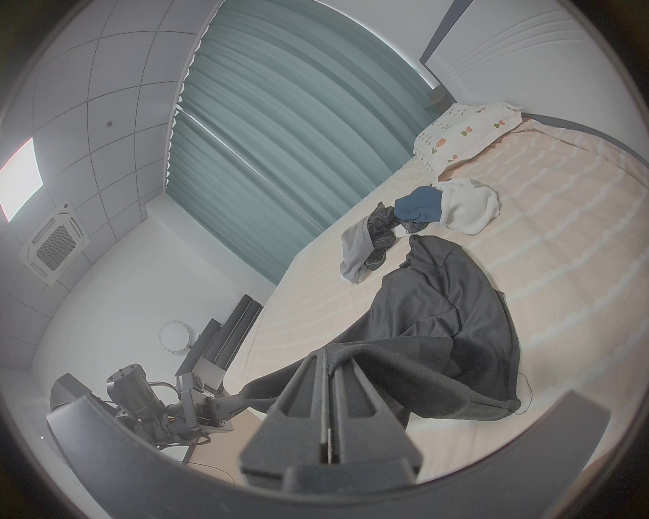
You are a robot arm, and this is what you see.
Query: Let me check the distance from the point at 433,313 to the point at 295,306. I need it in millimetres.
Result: 728 millimetres
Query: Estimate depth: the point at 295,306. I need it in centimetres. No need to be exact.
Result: 90 centimetres
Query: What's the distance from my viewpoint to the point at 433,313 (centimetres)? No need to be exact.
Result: 28 centimetres
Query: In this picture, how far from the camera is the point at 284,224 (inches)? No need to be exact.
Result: 85 inches
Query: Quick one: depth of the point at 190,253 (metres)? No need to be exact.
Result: 2.48 metres
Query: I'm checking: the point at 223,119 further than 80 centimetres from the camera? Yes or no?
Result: yes
